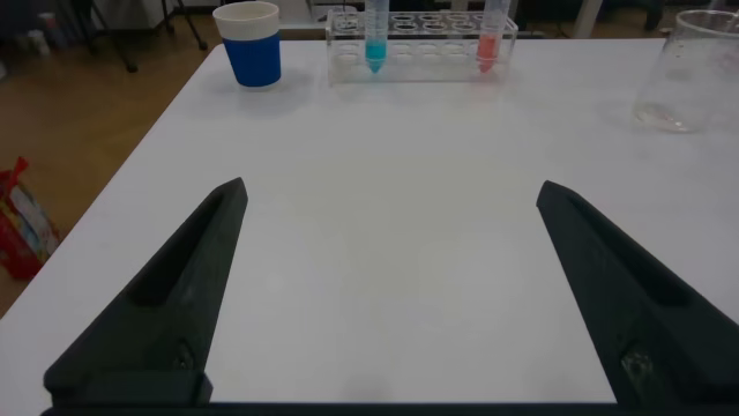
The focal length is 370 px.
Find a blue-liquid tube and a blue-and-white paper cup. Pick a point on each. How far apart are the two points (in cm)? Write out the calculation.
Blue-liquid tube: pixel (375, 45), depth: about 46.8 cm
Blue-and-white paper cup: pixel (249, 34), depth: about 42.6 cm
Offset across the image: about 14.6 cm
Depth offset = 46.8 - 42.6 = 4.2 cm
Distance = sqrt(offset across the image^2 + depth offset^2) = sqrt(14.6^2 + 4.2^2) = 15.2 cm
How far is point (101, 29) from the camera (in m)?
2.704
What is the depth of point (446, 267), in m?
0.281
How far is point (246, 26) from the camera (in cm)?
41.9
